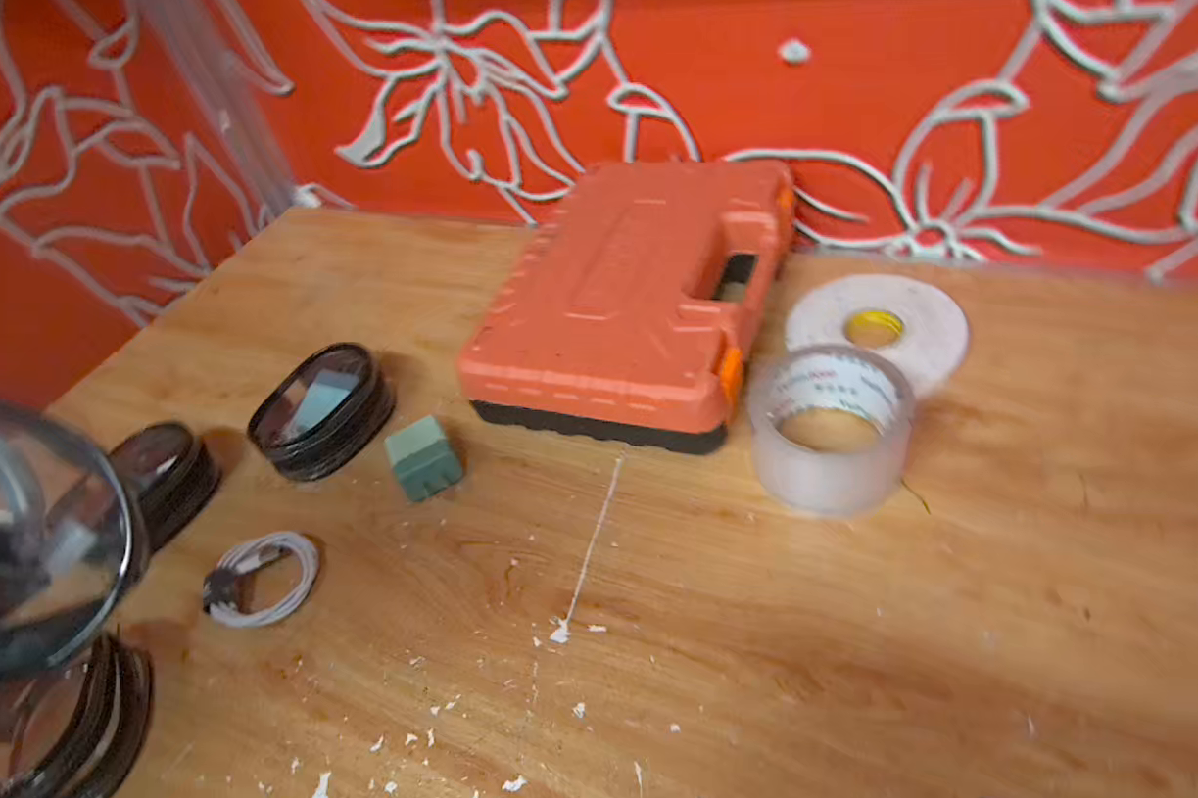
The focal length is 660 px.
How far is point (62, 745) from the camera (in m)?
0.329
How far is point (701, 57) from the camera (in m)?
0.520
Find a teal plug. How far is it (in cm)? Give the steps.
Position in the image: (426, 464)
Edges: (406, 428), (439, 491)
Apparent size = sqrt((439 - 406)**2 + (491 - 428)**2) = 71 px
Physical size ~ 4.9 cm
Depth = focal length * physical size / apparent size = 660 * 4.9 / 71 = 45.5 cm
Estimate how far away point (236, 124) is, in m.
0.749
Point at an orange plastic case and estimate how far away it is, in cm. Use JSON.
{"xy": [609, 350], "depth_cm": 43.0}
